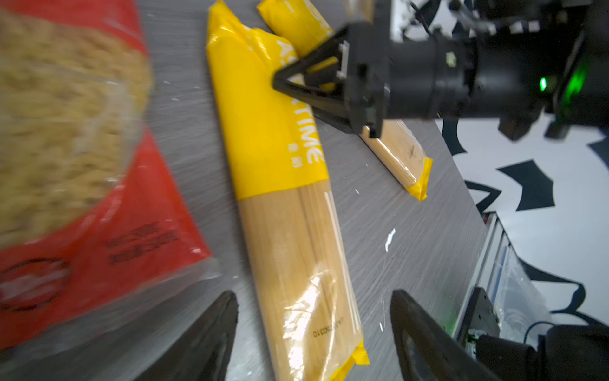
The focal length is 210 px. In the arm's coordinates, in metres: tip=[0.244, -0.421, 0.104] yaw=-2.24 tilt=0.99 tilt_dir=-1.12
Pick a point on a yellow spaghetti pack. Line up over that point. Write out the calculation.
Yellow spaghetti pack: at (292, 17)
Where the gripper would land: (247, 291)
Gap right in the image ≈ 0.009 m
Gap up in the image ≈ 0.253 m
Image right, in the arm's axes = (cos(yaw), sin(yaw)) = (cos(-2.24), sin(-2.24)) = (-0.620, -0.784)
Image up, in the arm's axes = (-sin(yaw), cos(yaw)) = (0.784, -0.620)
Move = gap right · image right + gap up · image up = 0.009 · (-0.620, -0.784) + 0.253 · (0.784, -0.620) = (0.193, -0.164) m
Goal = tip + move = (0.244, -0.421) + (0.193, -0.164) = (0.437, -0.585) m
Length of the move = √(0.193² + (-0.164)²) = 0.253 m
Already lined up (within 0.02 m)? 0.253 ≥ 0.02, so no
